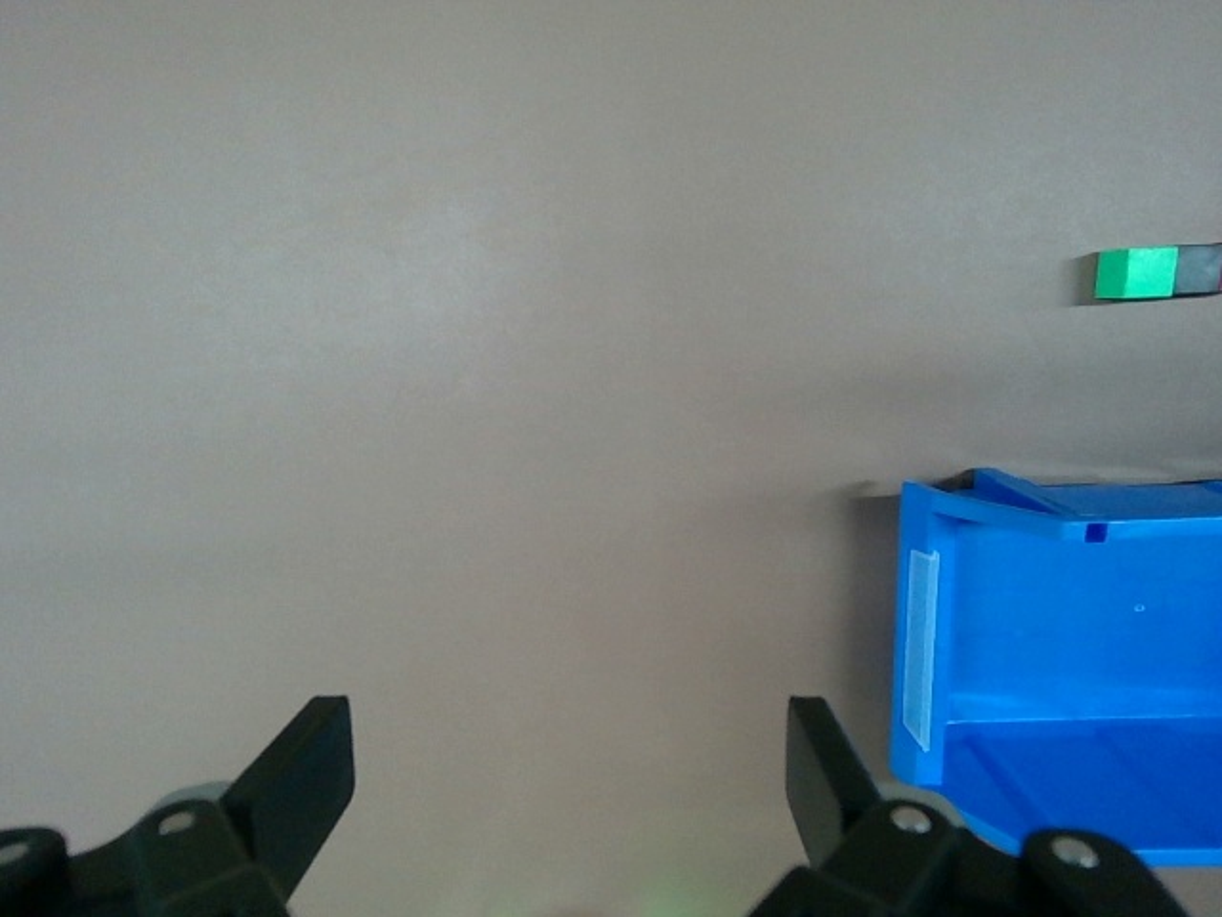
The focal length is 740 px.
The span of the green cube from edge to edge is 3 centimetres.
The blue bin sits 62 centimetres from the camera.
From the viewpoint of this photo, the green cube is 53 centimetres away.
